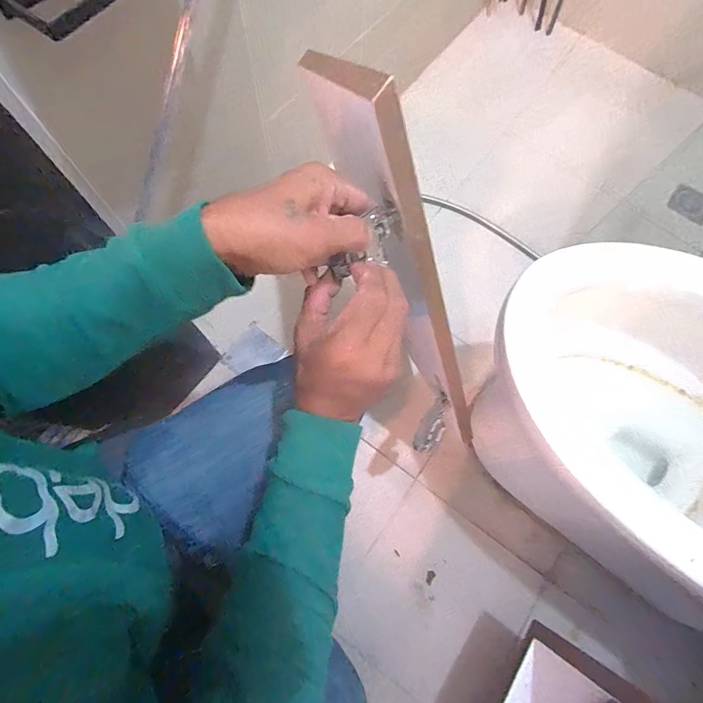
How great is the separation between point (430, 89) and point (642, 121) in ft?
2.011

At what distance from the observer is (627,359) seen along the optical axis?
1.920 ft

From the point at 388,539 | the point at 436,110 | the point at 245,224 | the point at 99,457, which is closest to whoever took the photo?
the point at 245,224

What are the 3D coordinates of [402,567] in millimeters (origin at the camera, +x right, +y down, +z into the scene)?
(95, 404, 719)

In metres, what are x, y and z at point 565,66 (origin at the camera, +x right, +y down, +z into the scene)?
(0.631, -0.841, 1.136)

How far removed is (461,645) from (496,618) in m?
0.080

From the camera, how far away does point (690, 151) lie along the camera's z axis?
1074 millimetres

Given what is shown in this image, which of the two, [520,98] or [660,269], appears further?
[520,98]

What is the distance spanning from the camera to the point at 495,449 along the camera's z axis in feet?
2.236

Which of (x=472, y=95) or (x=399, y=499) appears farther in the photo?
(x=472, y=95)

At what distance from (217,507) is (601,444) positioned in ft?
1.615

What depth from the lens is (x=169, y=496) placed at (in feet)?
1.478

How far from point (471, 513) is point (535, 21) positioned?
141.7 centimetres

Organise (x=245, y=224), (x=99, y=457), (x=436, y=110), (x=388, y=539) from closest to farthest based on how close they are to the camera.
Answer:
1. (x=245, y=224)
2. (x=99, y=457)
3. (x=388, y=539)
4. (x=436, y=110)

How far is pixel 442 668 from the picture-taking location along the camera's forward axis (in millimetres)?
685

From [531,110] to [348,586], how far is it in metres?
1.321

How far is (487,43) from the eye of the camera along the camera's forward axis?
1.172 m

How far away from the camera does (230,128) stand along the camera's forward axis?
0.590 meters

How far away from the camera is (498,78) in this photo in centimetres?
115.1

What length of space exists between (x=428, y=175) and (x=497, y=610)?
991 mm

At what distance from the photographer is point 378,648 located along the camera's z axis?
0.714 metres

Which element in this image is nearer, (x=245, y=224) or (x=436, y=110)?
(x=245, y=224)

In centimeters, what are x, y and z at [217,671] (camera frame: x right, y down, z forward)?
(-9.7, 23.3, 28.0)
